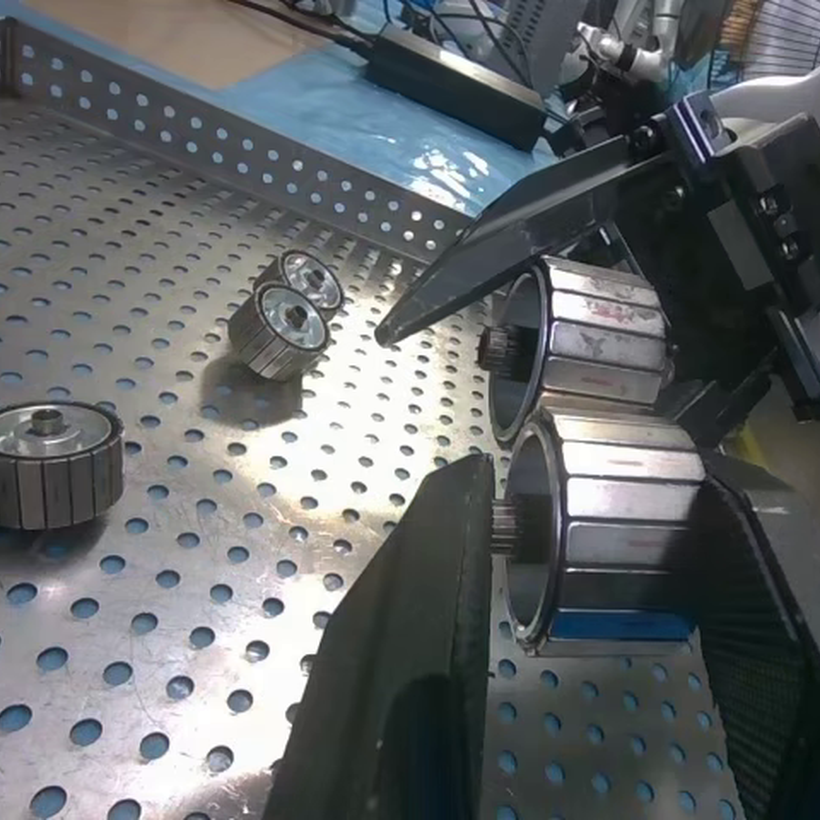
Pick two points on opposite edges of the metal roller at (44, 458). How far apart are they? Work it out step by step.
Real span ≈ 3.3 cm
Edge pixels: (44, 404), (44, 528)
Apparent span = 528 − 404 = 124 px
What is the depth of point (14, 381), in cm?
21.2
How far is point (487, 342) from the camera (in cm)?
12.3
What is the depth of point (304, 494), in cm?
22.8
